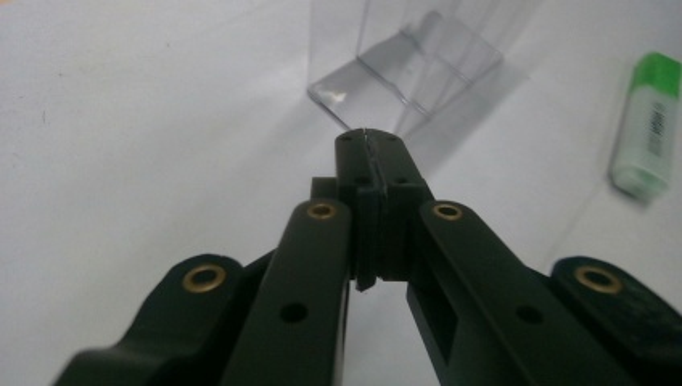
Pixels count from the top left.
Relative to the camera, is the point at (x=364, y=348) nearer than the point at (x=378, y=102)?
yes

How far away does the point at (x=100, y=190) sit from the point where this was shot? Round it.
15 cm

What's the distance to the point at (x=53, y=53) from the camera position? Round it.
18 cm

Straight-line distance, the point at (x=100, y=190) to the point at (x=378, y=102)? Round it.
14 cm

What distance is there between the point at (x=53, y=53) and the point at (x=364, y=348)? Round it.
22 cm

